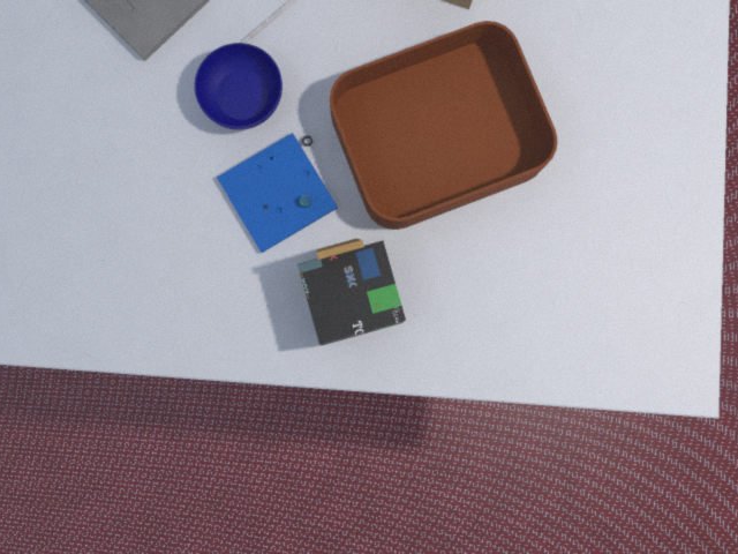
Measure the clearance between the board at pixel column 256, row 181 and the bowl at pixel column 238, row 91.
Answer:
2.9 cm.
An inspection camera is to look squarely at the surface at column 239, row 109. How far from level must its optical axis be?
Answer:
90 degrees.
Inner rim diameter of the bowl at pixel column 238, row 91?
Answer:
10.7 cm.
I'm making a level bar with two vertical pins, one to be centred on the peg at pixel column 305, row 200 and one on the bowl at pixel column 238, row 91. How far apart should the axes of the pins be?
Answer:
16.8 cm.
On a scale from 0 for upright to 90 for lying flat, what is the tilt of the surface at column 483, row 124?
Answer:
90 degrees.
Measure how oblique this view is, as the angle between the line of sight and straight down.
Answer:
6 degrees.
